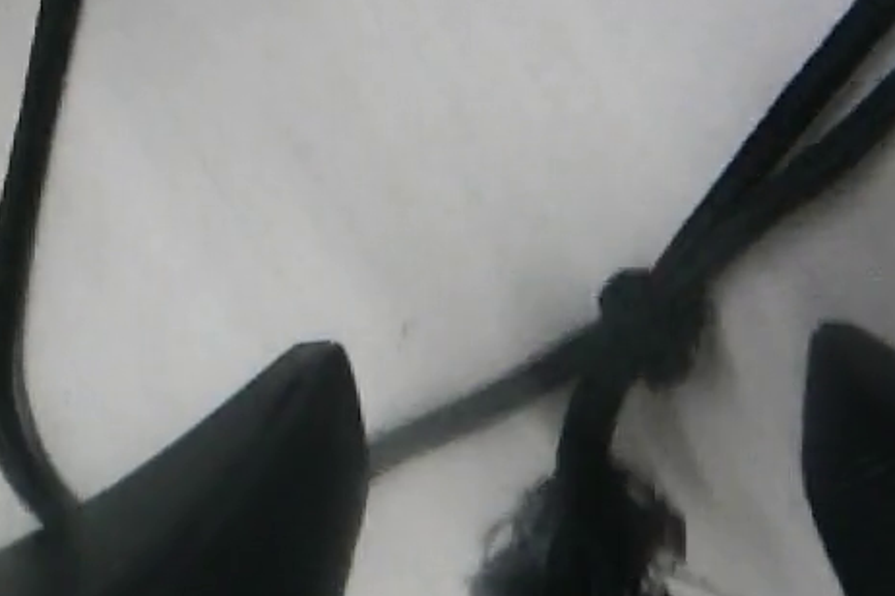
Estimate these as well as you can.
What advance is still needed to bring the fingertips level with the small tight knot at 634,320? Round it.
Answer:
About 4 cm, forward only.
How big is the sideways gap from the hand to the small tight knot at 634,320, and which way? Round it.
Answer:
About 1 cm right.
